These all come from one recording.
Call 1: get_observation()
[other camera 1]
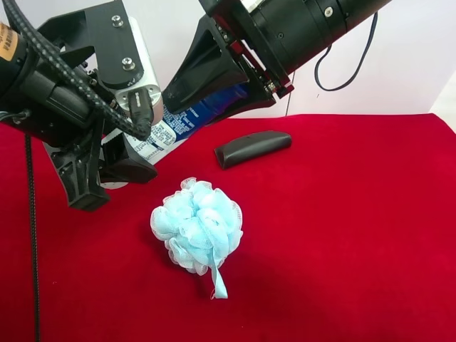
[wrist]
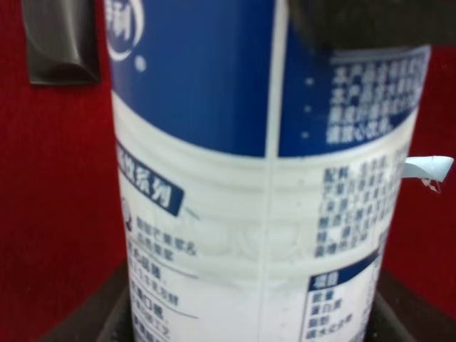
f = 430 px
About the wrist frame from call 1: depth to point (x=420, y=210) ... 33.8 centimeters
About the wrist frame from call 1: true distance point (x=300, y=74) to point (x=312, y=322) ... 3.9 centimeters
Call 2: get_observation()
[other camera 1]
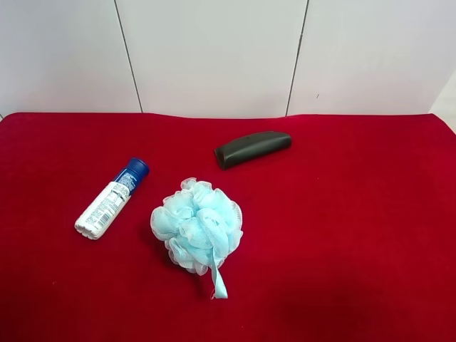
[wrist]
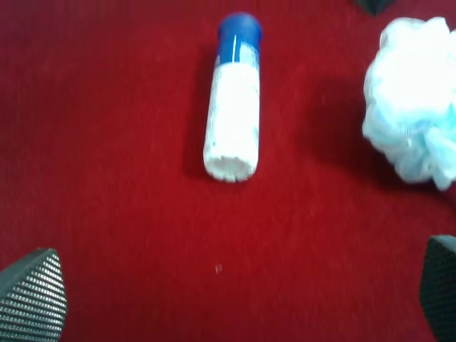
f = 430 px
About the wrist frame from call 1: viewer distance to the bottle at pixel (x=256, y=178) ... 5.9 centimeters
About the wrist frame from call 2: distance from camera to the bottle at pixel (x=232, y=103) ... 39.9 centimeters
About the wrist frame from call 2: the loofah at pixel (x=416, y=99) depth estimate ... 35.2 centimeters
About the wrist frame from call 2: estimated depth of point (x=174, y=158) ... 42.2 centimeters
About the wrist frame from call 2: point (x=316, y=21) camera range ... 52.7 centimeters
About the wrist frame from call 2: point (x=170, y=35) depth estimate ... 50.4 centimeters
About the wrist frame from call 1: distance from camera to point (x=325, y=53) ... 5.3 centimeters
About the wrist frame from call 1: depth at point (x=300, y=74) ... 5.4 centimeters
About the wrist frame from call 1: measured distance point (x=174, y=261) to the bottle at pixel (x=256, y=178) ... 2.0 centimeters
